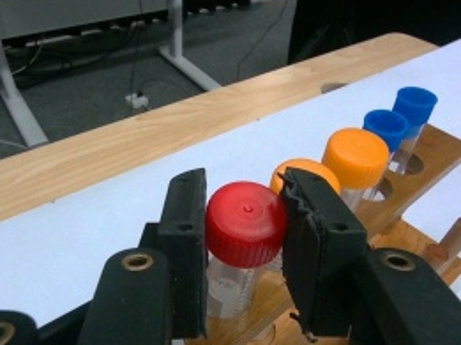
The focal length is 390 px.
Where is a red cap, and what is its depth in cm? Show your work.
Pixel: (246, 211)
Opposite edges: (246, 183), (246, 268)
Span in the image = 268 − 183 = 85 px
Actual span ≈ 2.1 cm
Distance = focal length × actual span / span in the image = 390 × 2.1 / 85 = 9.6 cm
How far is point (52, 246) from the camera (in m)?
0.25
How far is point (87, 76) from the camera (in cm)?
172.2
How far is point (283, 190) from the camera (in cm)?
9.6
